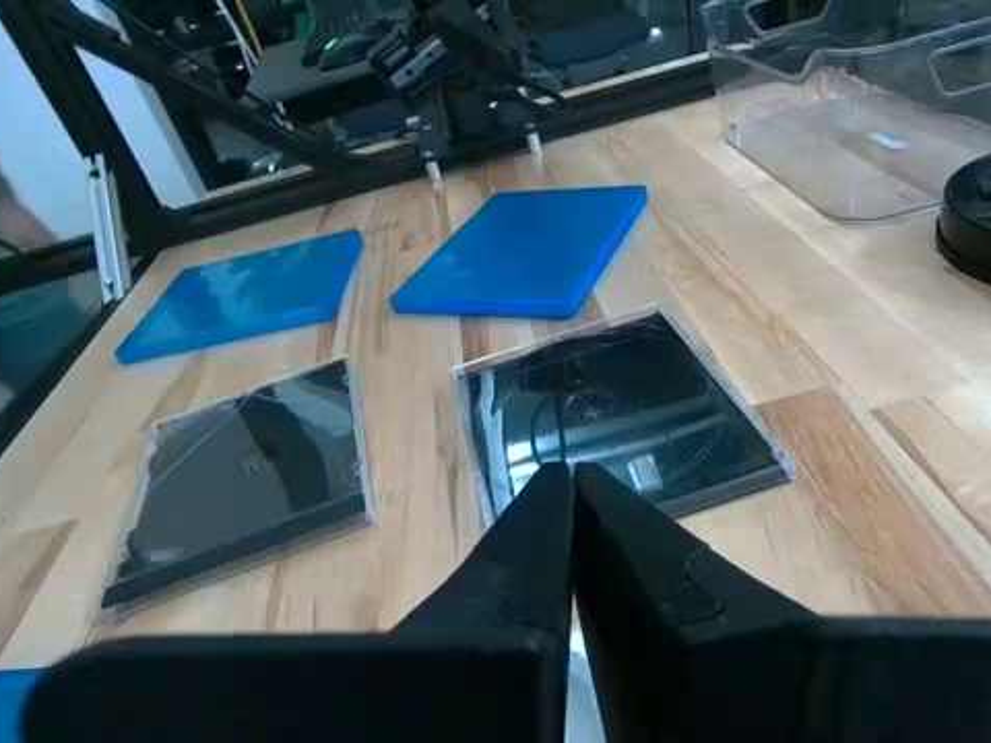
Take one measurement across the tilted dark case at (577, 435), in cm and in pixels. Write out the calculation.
Physical span ≈ 12.7 cm
Endpoints: (478, 464), (735, 391)
Apparent span = √((735 − 478)² + (464 − 391)²) = 267 px
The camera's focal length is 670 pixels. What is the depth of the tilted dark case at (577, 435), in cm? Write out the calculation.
Distance = focal length × physical span / apparent span = 670 × 12.7 / 267 = 31.9 cm
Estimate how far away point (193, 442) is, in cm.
39.0
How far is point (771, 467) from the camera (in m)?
0.276
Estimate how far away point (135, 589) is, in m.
0.303
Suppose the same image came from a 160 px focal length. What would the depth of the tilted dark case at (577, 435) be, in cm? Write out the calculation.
Distance = focal length × physical span / apparent span = 160 × 12.7 / 267 = 7.6 cm
